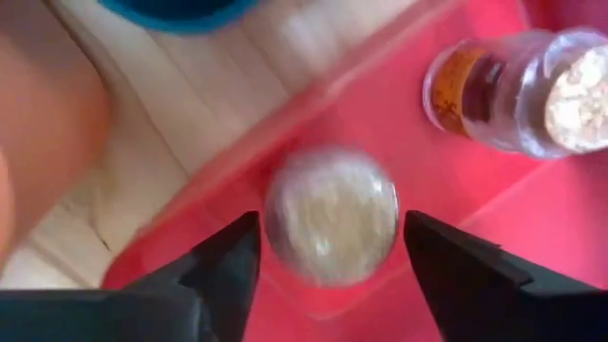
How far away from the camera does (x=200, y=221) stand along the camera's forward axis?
0.442ft

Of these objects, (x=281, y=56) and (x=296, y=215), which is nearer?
(x=296, y=215)

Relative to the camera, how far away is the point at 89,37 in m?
0.103

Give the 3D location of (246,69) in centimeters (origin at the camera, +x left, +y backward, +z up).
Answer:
(2.3, -11.7, 3.9)

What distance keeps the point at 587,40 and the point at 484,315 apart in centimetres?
7.0

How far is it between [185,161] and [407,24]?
0.104m

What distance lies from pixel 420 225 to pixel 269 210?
0.048 m

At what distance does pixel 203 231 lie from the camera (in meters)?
0.137

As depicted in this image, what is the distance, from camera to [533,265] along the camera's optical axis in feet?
0.225

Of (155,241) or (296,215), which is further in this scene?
(155,241)

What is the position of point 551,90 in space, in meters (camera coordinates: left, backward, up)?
(-0.057, -0.071, 0.019)

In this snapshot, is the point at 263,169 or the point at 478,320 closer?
the point at 478,320

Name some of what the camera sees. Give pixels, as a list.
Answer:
- upright small glass bottle [331, 214]

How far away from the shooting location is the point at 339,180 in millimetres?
90

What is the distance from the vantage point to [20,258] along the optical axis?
0.126 metres

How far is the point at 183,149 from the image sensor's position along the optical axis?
0.123 meters

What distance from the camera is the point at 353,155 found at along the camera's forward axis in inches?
3.84

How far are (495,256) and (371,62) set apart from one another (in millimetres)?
84
